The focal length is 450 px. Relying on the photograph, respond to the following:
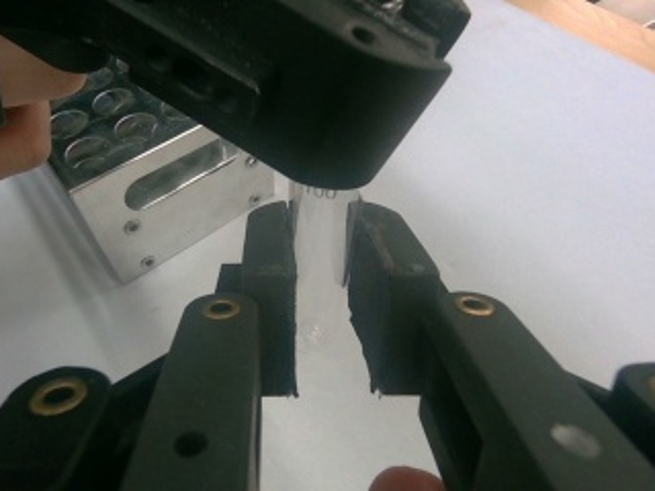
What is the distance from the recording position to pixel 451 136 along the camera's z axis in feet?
1.007

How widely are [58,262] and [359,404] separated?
176 mm

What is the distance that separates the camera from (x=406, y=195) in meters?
0.274

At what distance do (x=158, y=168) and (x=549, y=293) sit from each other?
0.670 ft

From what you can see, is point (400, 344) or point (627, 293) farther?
point (627, 293)

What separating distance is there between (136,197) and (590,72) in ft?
1.132

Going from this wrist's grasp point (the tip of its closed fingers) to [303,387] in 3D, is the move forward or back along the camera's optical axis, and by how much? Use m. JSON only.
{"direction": "forward", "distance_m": 0.091}

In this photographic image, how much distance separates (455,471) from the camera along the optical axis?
68 mm

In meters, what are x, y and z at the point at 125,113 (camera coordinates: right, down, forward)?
(-0.092, -0.060, 0.195)

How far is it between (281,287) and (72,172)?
0.143 metres

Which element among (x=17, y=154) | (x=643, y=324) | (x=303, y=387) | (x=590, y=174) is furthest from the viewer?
(x=590, y=174)

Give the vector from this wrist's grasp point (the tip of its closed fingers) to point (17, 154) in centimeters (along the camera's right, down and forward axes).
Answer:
(-8.3, -3.1, 0.1)

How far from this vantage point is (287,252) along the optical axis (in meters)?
0.084

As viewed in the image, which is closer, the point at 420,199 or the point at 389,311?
the point at 389,311

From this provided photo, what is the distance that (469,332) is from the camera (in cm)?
6.9

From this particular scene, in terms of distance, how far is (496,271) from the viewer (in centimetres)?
24.7

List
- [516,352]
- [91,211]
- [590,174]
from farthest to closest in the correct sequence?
[590,174] → [91,211] → [516,352]

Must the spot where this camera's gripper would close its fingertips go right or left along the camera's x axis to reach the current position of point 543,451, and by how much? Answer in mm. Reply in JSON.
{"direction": "right", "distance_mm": 24}

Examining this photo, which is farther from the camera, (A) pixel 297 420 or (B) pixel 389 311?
(A) pixel 297 420

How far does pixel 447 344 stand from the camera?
70 mm

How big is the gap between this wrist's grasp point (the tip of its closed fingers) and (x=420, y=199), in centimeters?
17.3

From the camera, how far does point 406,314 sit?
79 millimetres

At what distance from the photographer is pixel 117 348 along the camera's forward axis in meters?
0.208

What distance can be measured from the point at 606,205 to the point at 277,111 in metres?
0.280

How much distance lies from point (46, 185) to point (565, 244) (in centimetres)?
31.1

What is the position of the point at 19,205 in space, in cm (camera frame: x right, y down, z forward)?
(-18.7, -2.4, 25.3)

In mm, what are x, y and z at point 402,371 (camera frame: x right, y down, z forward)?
(13, 23, 82)
